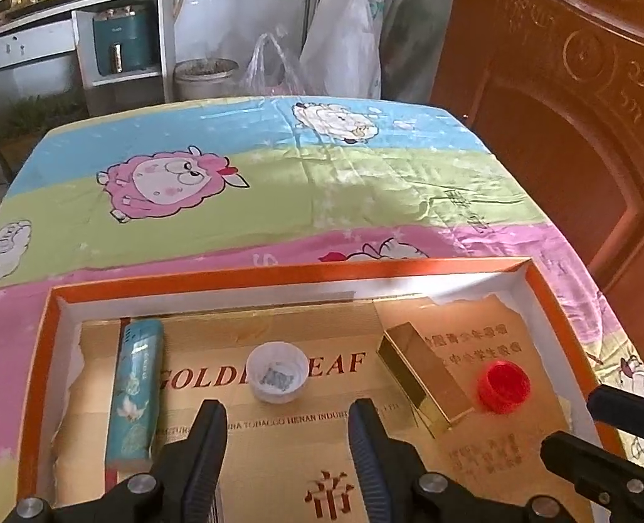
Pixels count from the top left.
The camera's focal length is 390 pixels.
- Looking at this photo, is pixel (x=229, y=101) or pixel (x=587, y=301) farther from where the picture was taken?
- pixel (x=229, y=101)
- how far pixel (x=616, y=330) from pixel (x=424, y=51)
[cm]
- about 128.4 centimeters
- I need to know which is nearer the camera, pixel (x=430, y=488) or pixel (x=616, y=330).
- pixel (x=430, y=488)
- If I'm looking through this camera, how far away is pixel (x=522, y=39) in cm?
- about 58.2 centimeters
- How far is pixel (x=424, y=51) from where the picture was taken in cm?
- about 123.2 centimeters
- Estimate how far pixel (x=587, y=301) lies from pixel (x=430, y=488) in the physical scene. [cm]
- about 28.5 centimeters
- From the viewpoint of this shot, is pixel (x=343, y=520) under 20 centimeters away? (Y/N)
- Y
